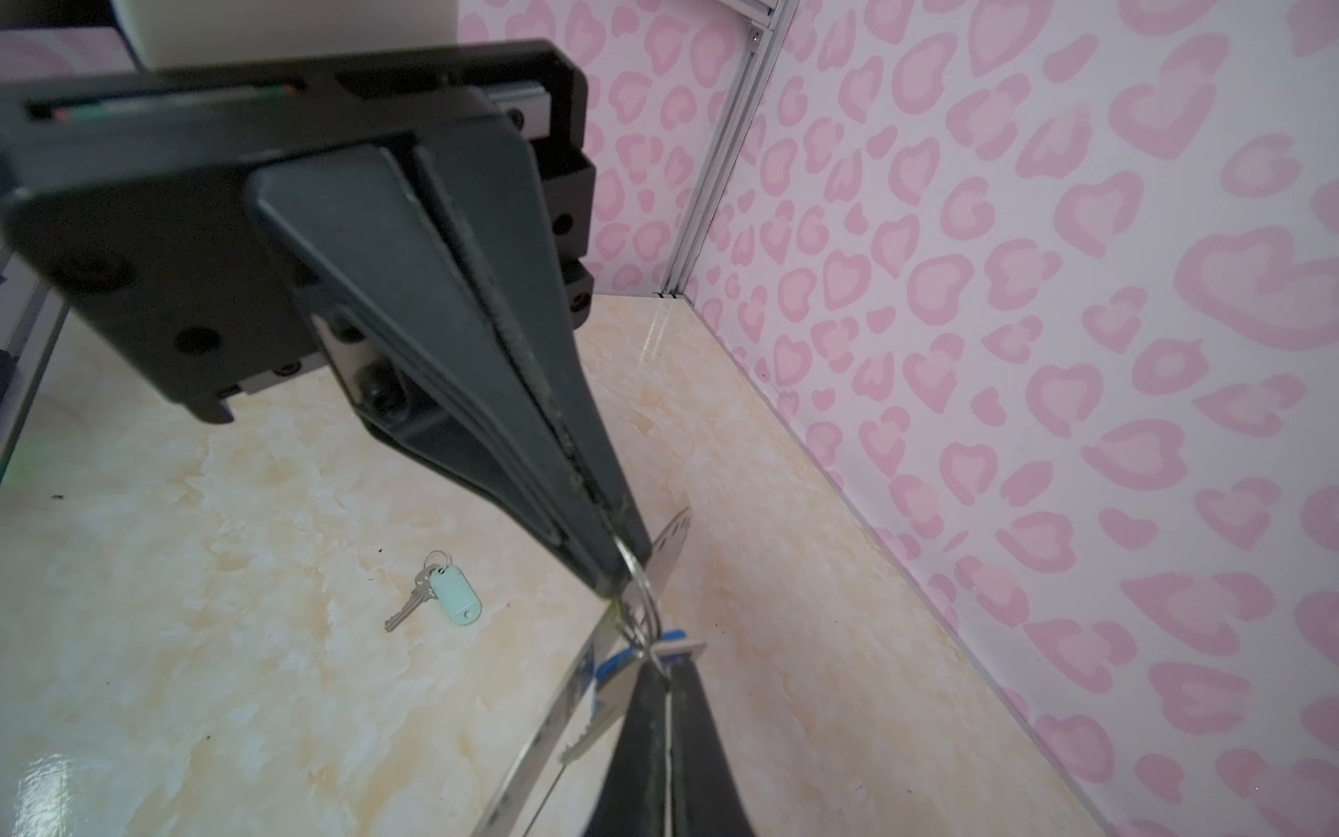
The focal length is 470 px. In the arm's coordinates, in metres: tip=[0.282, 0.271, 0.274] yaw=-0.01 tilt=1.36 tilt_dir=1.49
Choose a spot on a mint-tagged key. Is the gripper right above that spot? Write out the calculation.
Mint-tagged key: pixel (441, 593)
Going straight down, the gripper lands: below the picture
Gap right in the picture: about -0.089 m
Gap up in the picture: about 0.152 m
Picture right, in the arm's axes = (cos(yaw), sin(yaw)) = (cos(-0.01), sin(-0.01)) = (1.000, -0.010)
Picture up, in the arm's axes = (-sin(yaw), cos(yaw)) = (0.010, 1.000)
Move = gap right * picture right + gap up * picture up = -0.089 * (1.000, -0.010) + 0.152 * (0.010, 1.000) = (-0.087, 0.153) m
New position = tip + move = (0.282, 0.271) + (-0.087, 0.153) = (0.195, 0.424) m
Distance to move = sqrt((-0.087)^2 + 0.153^2) = 0.176 m
Lined up (within 0.02 m)? 0.176 >= 0.02, so no
